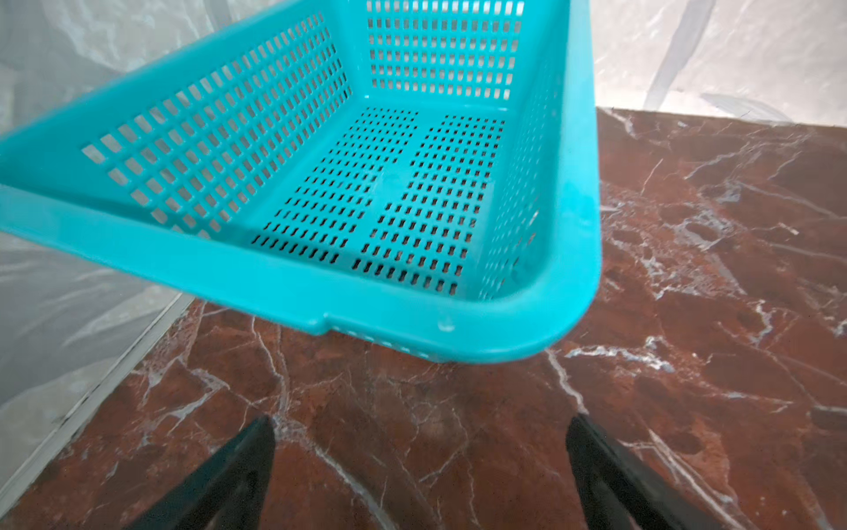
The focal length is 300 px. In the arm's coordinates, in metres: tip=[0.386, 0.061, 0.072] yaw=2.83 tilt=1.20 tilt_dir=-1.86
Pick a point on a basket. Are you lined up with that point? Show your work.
Basket: at (413, 331)
Where the gripper would land, going straight down: (428, 473)
Error right in the image ≈ 0.001 m
Error up in the image ≈ 0.010 m
Image right, in the arm's axes = (cos(yaw), sin(yaw)) = (cos(2.83), sin(2.83)) = (-0.952, 0.307)
Image up, in the arm's axes = (-sin(yaw), cos(yaw)) = (-0.307, -0.952)
Move = error right * image right + error up * image up = 0.001 * (-0.952, 0.307) + 0.010 * (-0.307, -0.952) = (-0.004, -0.009) m
Target = tip + move = (0.386, 0.061) + (-0.004, -0.009) = (0.382, 0.052) m
Length of the move = sqrt((-0.004)^2 + (-0.009)^2) = 0.010 m
Lined up (within 0.02 m)? 0.010 < 0.02, so yes
